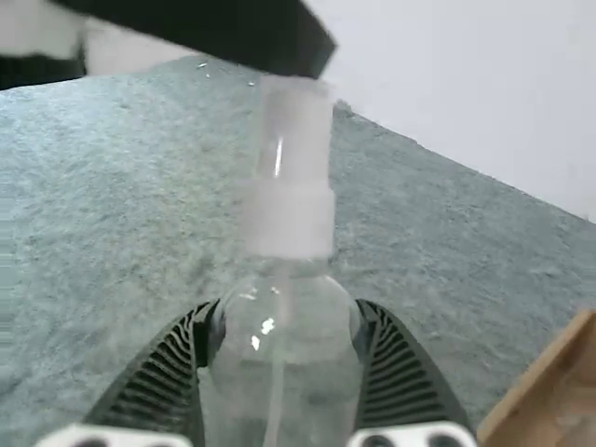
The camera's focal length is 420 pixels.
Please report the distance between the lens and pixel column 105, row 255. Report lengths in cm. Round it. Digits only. 29
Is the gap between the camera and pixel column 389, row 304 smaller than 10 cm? no
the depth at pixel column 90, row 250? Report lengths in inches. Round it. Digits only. 12
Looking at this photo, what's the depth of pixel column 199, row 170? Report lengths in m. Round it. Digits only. 0.38
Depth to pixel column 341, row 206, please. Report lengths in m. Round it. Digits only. 0.38
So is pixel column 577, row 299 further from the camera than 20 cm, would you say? yes
